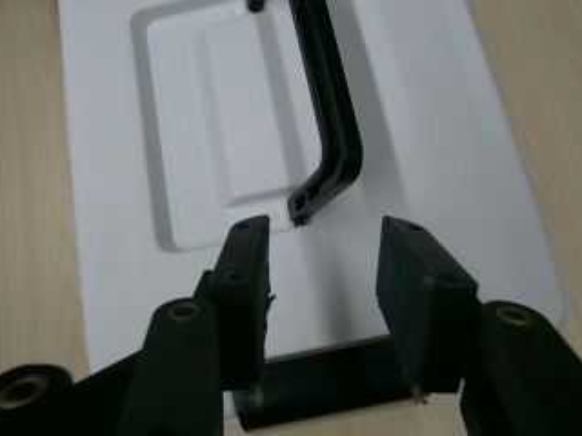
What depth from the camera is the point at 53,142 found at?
0.324 metres

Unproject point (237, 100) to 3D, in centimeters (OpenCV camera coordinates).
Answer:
(-2.2, -4.8, 16.2)

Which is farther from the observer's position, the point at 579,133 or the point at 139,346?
the point at 579,133

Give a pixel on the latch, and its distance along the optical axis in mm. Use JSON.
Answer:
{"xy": [319, 386], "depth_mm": 136}

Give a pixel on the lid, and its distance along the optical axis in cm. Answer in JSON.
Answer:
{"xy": [173, 118], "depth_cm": 16.5}

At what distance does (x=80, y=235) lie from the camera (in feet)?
0.501

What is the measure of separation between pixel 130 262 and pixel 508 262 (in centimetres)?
13.9

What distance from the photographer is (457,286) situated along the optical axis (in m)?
0.070

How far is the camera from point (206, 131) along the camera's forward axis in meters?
0.162

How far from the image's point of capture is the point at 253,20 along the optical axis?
169 mm

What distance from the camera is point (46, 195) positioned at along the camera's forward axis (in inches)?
12.40

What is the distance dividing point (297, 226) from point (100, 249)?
0.076 metres

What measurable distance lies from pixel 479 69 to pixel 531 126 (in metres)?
0.182

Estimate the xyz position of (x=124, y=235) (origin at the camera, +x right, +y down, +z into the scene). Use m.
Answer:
(-0.064, 0.007, 0.152)

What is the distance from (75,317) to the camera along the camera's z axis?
0.293 metres

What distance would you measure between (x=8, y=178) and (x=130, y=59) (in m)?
0.226

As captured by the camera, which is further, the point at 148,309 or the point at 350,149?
the point at 148,309

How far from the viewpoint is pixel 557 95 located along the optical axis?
1.001ft

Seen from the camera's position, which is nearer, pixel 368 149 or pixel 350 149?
pixel 350 149
